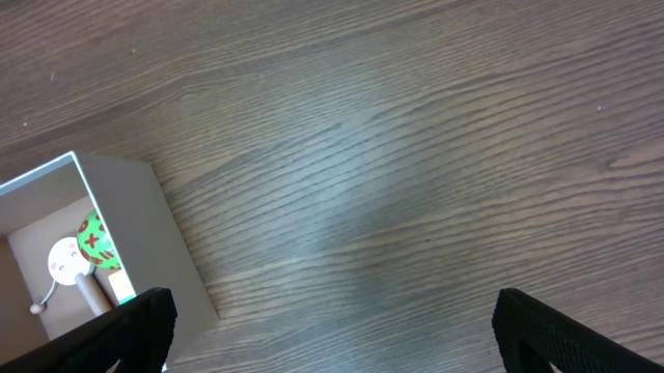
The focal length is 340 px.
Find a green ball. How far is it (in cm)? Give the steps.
Location: (95, 247)
Opposite edges: (83, 221), (105, 267)
Size in pixels = √((105 - 83)² + (267 - 221)²) = 51 px
Actual size ≈ 4.7 cm
Distance = focal length × actual size / size in pixels = 340 × 4.7 / 51 = 31.3 cm
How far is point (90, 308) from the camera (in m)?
0.362
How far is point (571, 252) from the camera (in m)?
0.332
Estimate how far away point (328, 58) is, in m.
0.356
